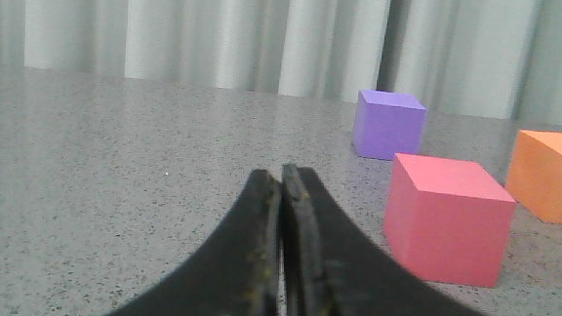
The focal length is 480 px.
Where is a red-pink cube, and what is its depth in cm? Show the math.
Position in the image: (447, 217)
Edges: (385, 212), (510, 229)
Size in the image = √((510 - 385)² + (229 - 212)²) = 126 px
Actual size ≈ 8.4 cm
Depth = focal length · actual size / size in the image = 480 · 8.4 / 126 = 32.0 cm
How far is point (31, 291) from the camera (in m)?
0.255
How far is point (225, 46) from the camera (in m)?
0.705
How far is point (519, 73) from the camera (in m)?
0.718
